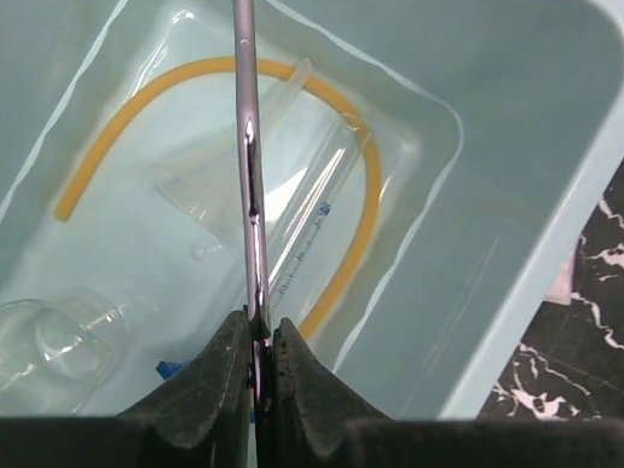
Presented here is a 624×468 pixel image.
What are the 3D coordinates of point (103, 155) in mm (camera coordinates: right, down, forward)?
(-114, -43, 280)

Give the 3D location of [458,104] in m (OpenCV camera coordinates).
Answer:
(0.067, -0.059, 0.250)

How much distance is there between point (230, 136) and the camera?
0.951 feet

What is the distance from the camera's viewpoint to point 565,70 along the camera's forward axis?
0.19 m

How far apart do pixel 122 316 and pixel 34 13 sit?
15.8cm

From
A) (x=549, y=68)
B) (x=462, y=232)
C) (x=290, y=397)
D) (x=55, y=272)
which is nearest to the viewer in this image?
(x=290, y=397)

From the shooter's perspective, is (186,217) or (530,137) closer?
(530,137)

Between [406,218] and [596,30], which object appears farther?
[406,218]

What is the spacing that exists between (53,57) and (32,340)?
15.2cm

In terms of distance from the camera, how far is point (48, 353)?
0.895 feet

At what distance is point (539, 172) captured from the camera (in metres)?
0.19

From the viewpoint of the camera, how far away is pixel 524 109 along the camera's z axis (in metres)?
0.21

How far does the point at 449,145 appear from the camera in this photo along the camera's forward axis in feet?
0.90

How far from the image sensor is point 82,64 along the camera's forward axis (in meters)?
0.24

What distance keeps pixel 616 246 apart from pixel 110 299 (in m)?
0.30

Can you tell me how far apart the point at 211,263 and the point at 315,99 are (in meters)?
0.11

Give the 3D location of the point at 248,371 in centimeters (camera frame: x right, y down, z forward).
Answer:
(-1.3, 2.8, 10.5)

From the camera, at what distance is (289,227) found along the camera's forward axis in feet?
0.97

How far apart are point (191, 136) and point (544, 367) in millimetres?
247

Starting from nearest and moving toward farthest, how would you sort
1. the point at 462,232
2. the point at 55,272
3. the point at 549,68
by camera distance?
the point at 549,68, the point at 462,232, the point at 55,272

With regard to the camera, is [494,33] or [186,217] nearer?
[494,33]

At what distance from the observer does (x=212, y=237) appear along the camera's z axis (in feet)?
0.95

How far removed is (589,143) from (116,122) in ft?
0.73
